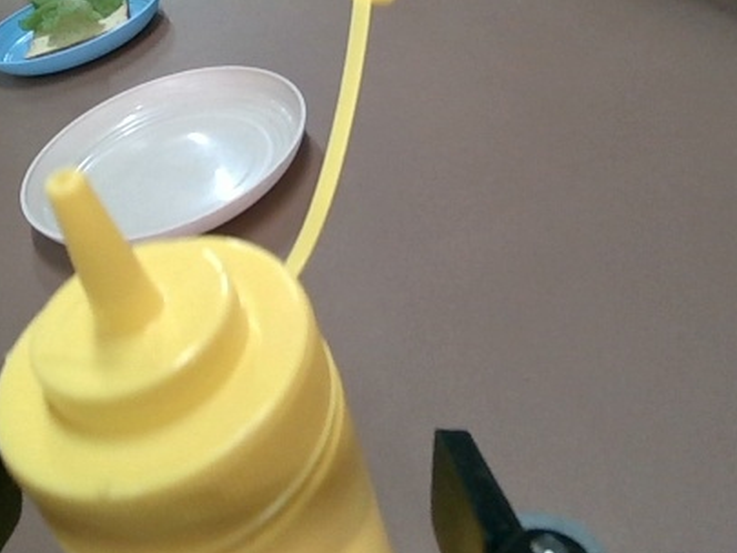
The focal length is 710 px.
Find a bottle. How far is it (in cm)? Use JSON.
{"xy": [171, 417], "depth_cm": 10.7}
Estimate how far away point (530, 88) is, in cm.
46.1
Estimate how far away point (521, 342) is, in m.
0.305
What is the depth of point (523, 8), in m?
0.554
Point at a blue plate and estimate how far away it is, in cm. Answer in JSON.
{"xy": [6, 44], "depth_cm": 73.8}
